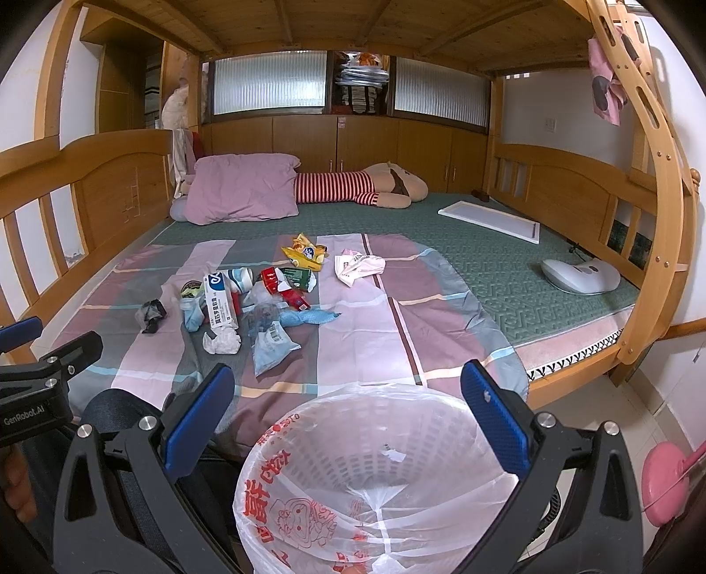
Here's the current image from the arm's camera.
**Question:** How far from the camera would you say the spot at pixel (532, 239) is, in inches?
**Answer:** I'd say 37.6 in.

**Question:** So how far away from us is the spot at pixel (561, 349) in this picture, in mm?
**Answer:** About 436 mm from the camera.

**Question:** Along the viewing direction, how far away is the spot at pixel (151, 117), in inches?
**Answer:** It's roughly 79.2 in from the lens.

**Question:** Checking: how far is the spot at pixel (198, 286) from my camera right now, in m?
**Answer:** Around 0.591 m.

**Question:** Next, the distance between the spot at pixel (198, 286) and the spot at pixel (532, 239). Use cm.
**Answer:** It's about 122.2 cm.

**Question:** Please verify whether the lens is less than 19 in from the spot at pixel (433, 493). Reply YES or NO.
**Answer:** YES

